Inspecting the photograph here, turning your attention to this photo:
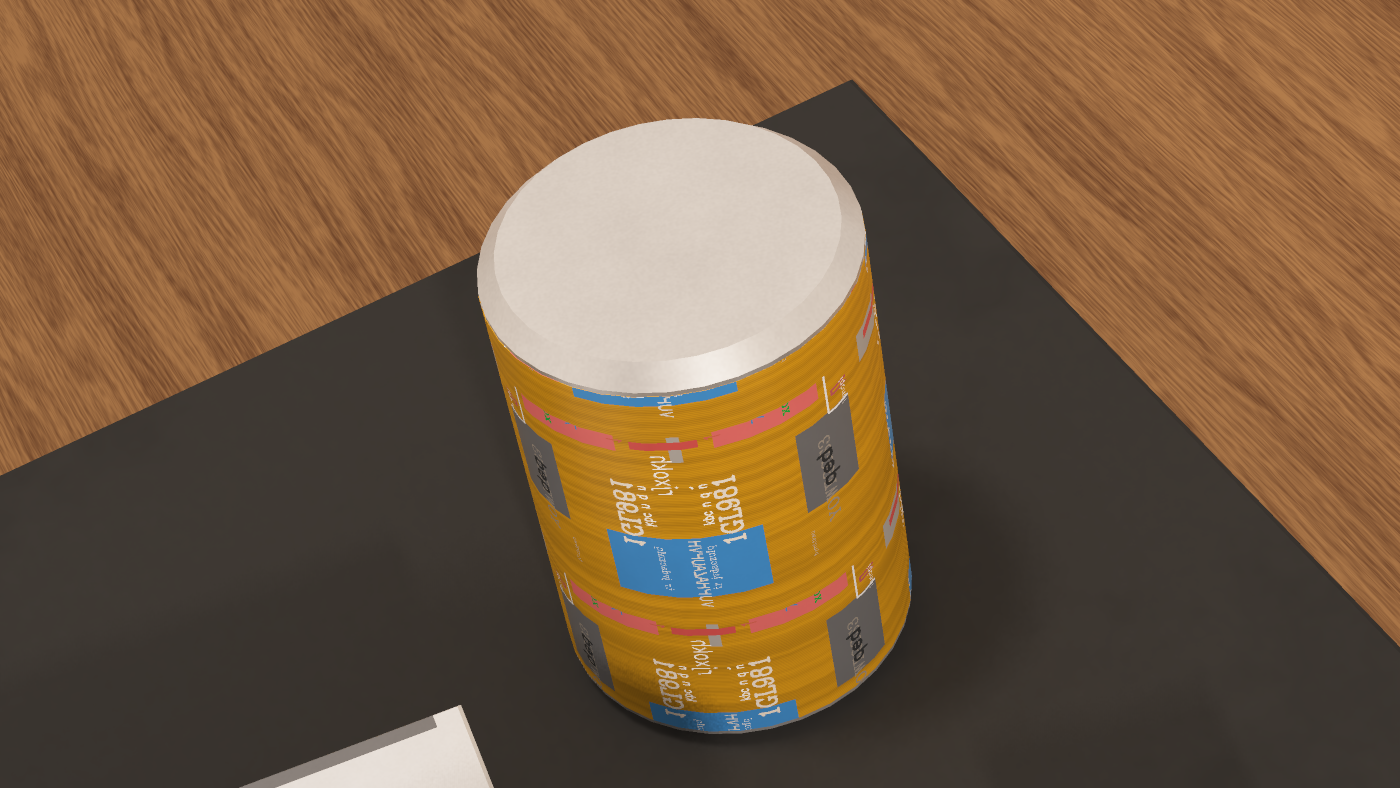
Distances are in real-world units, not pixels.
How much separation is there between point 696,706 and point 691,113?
1.603 meters

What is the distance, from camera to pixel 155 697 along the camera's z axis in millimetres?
636

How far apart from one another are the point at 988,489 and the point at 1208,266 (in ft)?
4.537

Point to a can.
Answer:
(703, 419)

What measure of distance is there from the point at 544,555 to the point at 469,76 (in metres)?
1.624

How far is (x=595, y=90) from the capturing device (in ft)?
7.250

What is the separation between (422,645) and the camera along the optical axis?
635 millimetres

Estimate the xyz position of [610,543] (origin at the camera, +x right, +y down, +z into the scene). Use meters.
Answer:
(-0.017, 0.029, 0.566)

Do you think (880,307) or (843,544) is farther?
(880,307)

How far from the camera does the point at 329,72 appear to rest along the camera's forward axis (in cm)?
226.9

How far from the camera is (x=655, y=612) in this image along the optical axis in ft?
1.893

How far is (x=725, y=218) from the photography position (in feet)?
1.813

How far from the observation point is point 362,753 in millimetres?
572

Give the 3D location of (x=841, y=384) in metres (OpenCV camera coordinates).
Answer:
(0.026, -0.002, 0.550)

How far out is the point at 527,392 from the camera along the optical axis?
547 mm

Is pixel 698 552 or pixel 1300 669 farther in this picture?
pixel 1300 669

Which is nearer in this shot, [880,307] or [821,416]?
[821,416]

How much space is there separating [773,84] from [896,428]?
5.068ft
